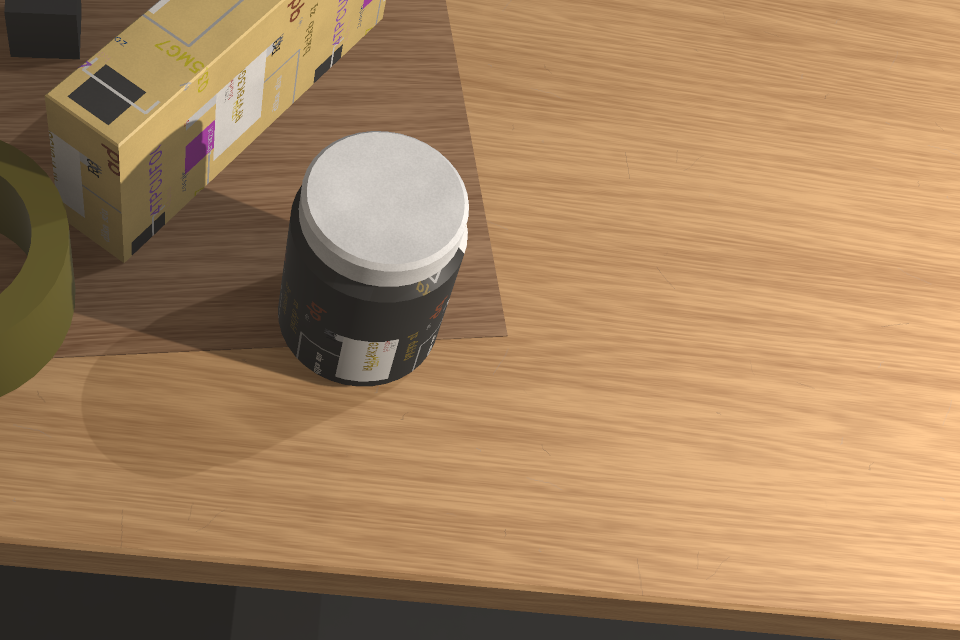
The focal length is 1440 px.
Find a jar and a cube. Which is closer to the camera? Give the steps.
Jar: pixel (371, 257), depth ~ 52.9 cm
Cube: pixel (44, 28), depth ~ 64.6 cm
Comparison: 52.9 < 64.6
Closer to the camera: jar
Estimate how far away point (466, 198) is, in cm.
55.1
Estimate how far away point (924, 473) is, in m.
0.64
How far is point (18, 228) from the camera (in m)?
0.60
